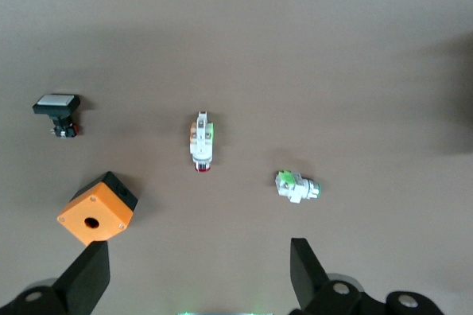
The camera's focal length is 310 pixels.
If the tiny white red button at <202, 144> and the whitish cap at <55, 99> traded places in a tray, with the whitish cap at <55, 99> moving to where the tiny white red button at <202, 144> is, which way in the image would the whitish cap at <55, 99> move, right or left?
right

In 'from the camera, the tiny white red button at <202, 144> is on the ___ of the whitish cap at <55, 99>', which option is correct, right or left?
right

